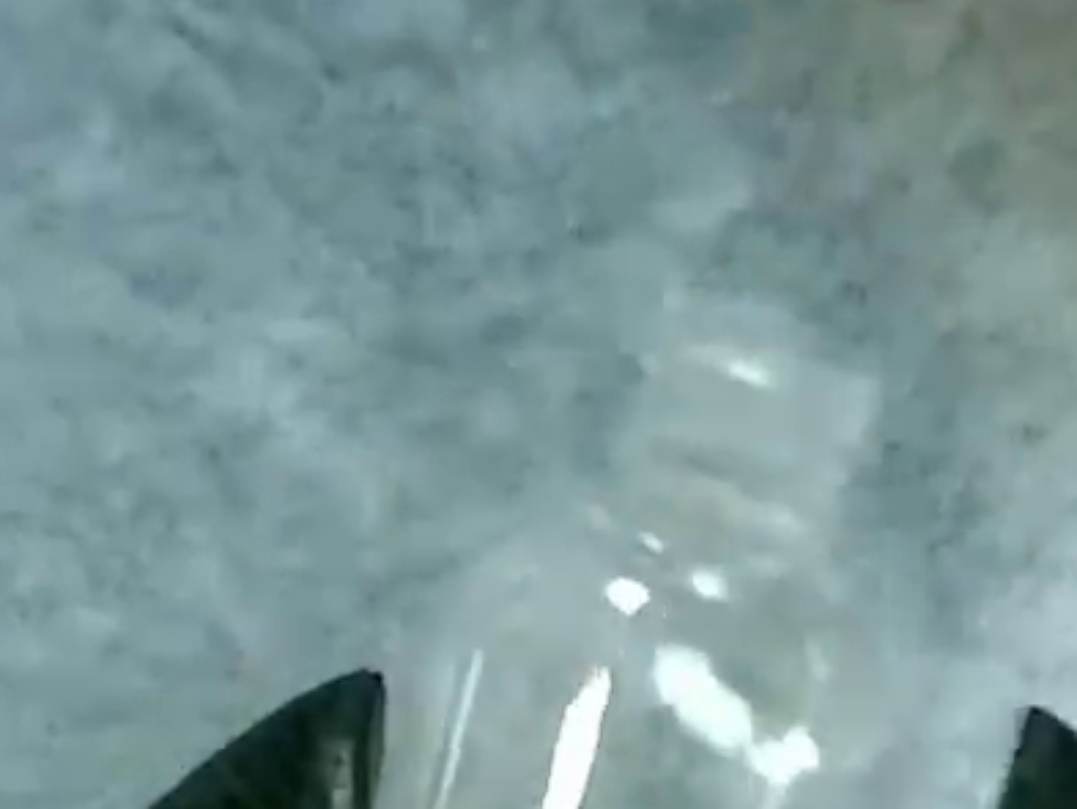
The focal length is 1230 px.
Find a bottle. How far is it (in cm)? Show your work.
Position in the image: (642, 717)
Edge pixels: (393, 700), (884, 772)
Apparent span = √((884 − 393)² + (772 − 700)²) = 496 px
Real span ≈ 5.2 cm
Depth = focal length × real span / apparent span = 1230 × 5.2 / 496 = 12.9 cm
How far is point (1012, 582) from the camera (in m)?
0.120
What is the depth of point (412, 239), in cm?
10.8
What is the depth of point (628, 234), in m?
0.108
